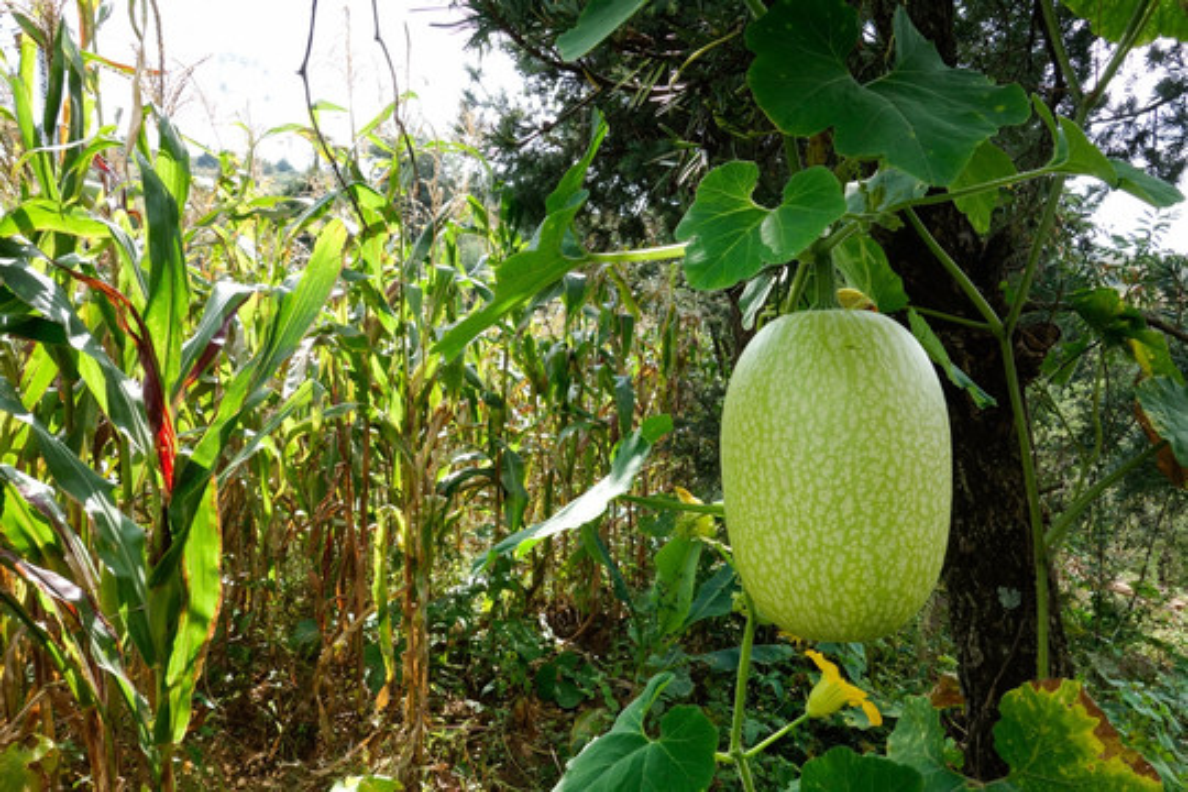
Operator: Tell me: the green corn leaf at (251, 383) or the broad heart-shaped leaf at (535, 258), which is nearer the camera?
Robot: the broad heart-shaped leaf
Operator: Which is closer to where the photo was taken from, the gourd stem at (1030, 498) or the surface at (828, 104)?
Robot: the surface at (828, 104)
Operator: Quick sanity check: the surface at (691, 526) more than 240 centimeters out from the camera? (yes/no)
Robot: no
